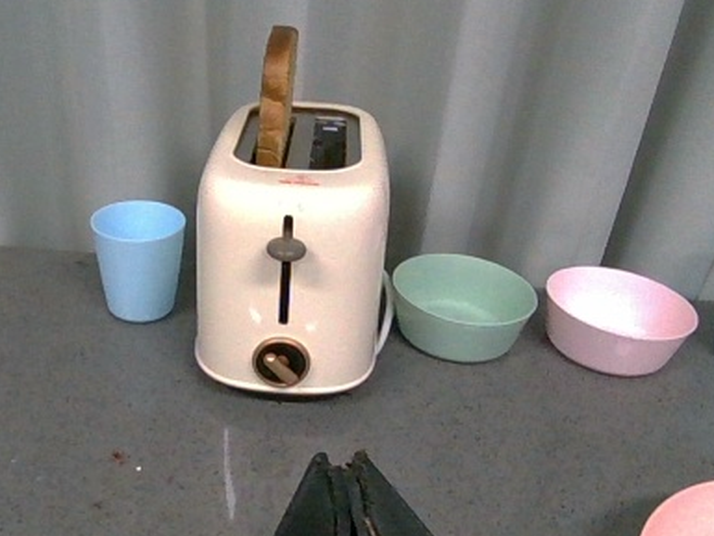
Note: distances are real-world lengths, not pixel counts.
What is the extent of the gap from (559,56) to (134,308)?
0.419 m

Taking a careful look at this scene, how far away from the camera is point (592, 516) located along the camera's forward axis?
0.472 m

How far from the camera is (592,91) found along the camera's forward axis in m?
0.652

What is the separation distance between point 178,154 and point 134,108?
0.215ft

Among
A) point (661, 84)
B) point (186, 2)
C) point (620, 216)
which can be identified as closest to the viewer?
point (186, 2)

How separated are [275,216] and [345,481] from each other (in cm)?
38.1

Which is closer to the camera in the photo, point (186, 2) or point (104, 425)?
point (104, 425)

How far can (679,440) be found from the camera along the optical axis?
0.555m

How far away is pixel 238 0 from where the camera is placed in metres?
0.640

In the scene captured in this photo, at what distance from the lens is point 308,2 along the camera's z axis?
2.076 feet

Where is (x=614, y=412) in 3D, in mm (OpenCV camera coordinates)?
(192, 110, 577)

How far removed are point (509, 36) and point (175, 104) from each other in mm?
294

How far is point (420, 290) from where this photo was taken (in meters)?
0.695

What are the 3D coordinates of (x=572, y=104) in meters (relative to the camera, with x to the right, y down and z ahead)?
(0.180, -0.137, 0.668)

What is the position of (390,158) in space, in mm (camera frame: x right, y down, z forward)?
(29, -101, 713)

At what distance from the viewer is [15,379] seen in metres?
0.533

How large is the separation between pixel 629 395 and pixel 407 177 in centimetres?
27.4

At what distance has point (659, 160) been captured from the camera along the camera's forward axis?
713mm

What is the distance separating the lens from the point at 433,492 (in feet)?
1.560

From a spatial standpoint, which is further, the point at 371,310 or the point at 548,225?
the point at 548,225

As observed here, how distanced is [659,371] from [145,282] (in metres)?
0.429

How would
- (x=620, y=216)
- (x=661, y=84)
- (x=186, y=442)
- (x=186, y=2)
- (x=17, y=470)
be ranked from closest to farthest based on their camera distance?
1. (x=17, y=470)
2. (x=186, y=442)
3. (x=186, y=2)
4. (x=661, y=84)
5. (x=620, y=216)

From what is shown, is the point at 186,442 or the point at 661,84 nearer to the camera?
the point at 186,442
